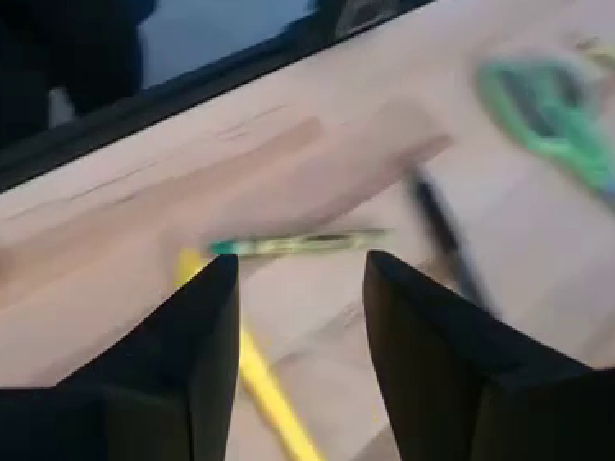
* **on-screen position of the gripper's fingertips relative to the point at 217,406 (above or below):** above
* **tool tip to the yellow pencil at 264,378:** 5.1 in
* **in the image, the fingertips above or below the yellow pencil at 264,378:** above
